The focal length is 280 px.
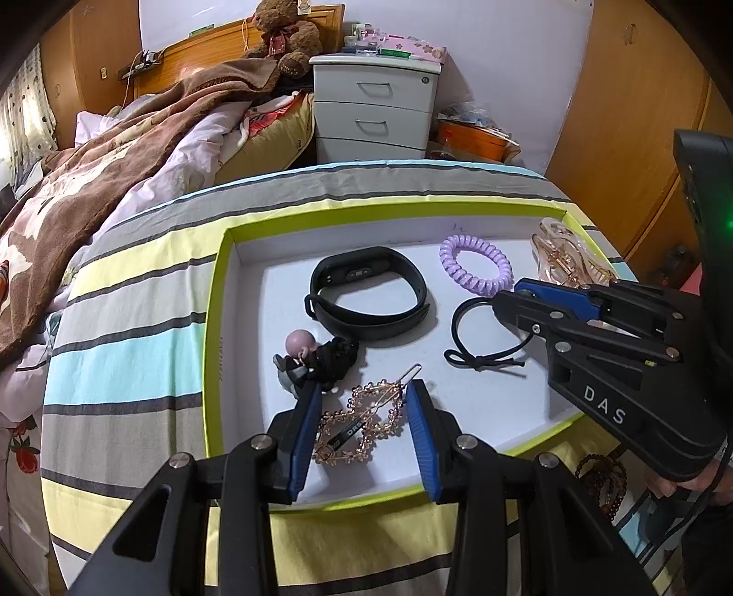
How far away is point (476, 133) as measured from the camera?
87.6cm

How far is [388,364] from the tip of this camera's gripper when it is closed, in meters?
0.02

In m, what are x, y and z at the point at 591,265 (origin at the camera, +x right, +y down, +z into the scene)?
(0.169, -0.037, 0.154)

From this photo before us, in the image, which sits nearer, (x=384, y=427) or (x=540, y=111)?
(x=384, y=427)

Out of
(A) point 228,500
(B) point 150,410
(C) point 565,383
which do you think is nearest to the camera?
(A) point 228,500

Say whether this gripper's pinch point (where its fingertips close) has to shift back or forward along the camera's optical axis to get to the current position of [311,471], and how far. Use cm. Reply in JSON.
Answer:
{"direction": "back", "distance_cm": 2.1}

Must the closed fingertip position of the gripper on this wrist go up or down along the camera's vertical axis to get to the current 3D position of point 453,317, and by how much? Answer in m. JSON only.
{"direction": "up", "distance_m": 0.034}

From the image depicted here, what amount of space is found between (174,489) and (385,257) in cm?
15.1

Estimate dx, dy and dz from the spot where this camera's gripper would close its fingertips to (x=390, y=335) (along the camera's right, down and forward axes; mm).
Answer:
(14, -24, 13)

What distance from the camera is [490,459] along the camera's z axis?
0.214ft

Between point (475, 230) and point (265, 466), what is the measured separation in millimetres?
202

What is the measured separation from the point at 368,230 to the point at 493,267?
0.303 ft

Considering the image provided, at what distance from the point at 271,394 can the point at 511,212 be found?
8.27 inches

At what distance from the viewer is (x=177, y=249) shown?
0.18m

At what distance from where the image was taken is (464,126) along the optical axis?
0.89 meters

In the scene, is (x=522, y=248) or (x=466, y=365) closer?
(x=466, y=365)

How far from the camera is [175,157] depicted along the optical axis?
39.0 centimetres

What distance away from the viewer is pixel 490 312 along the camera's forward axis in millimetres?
162

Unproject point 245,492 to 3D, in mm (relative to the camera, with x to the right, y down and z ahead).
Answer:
(-28, 42, 54)

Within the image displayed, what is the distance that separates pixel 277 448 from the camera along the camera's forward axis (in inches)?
2.91

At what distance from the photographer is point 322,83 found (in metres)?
0.66

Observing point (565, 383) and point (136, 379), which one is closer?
point (565, 383)

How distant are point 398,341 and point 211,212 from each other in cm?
19.3

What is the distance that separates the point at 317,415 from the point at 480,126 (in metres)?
1.26

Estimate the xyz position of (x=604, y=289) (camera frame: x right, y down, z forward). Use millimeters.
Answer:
(137, -14, 115)

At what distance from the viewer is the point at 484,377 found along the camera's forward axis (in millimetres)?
139

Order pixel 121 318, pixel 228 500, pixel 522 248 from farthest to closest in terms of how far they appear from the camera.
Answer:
pixel 522 248
pixel 121 318
pixel 228 500
